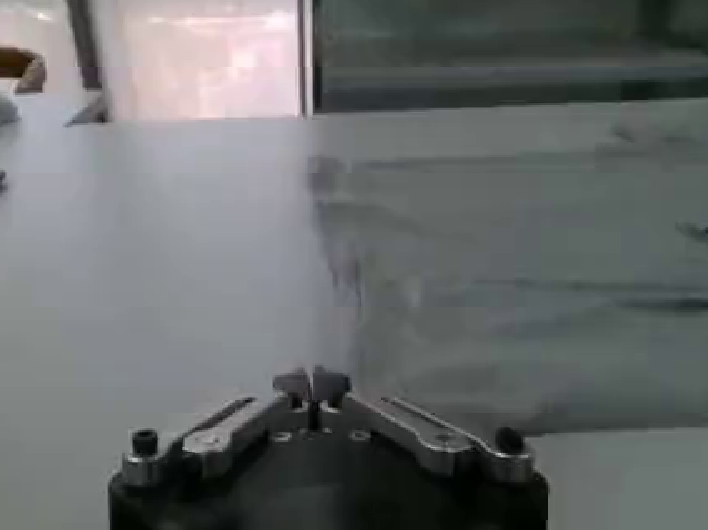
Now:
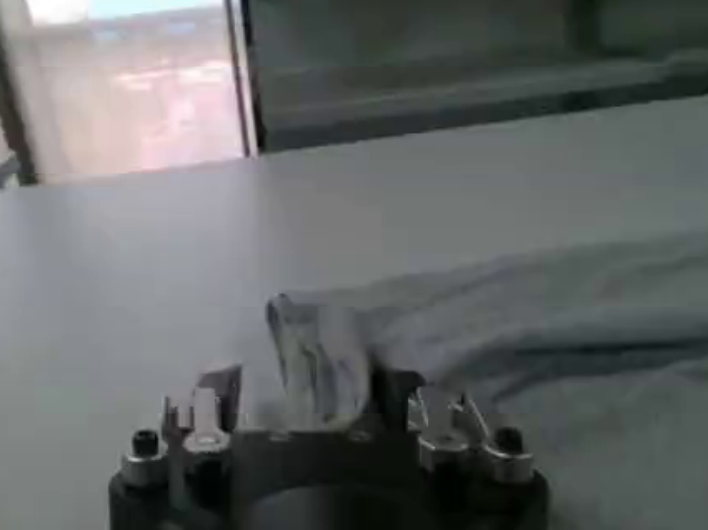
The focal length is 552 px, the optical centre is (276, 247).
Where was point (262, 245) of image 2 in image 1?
[306, 189]
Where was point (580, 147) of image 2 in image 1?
[593, 135]
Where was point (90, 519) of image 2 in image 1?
[180, 340]
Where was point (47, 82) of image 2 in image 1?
[123, 25]
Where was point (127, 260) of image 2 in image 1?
[201, 190]
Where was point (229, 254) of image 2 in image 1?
[280, 192]
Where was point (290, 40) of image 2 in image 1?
[356, 4]
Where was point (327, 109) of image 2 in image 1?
[382, 76]
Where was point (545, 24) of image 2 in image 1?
[614, 7]
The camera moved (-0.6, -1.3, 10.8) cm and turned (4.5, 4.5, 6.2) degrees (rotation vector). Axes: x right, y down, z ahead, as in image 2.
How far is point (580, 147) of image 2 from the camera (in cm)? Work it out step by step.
In image 1: (593, 135)
Lens distortion: small
Corrected for the turn = (593, 135) rotated by (-4.5, -4.5, -6.2) degrees = (523, 154)
Disparity in x = 523 − 580 = -57 px
Pixels from centre = 523 − 276 = 247 px
Depth = (focal length × move right − pixels from centre × move ahead) / disparity = (552 × (-0.6) − 247 × 10.8) / (-57) = (-331.2 − 2667.6) / (-57) = -2998.8 / (-57) = 52.6 cm
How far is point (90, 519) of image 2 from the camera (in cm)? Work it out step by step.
In image 1: (180, 340)
Lens distortion: small
Corrected for the turn = (180, 340) rotated by (-4.5, -4.5, -6.2) degrees = (146, 400)
Disparity in y = 400 − 519 = -119 px
Pixels from centre = 400 − 247 = 153 px
Depth = (focal length × move down − pixels from centre × move ahead) / disparity = (552 × (-1.3) − 153 × 10.8) / (-119) = (-717.6 − 1652.4) / (-119) = -2370 / (-119) = 19.9 cm
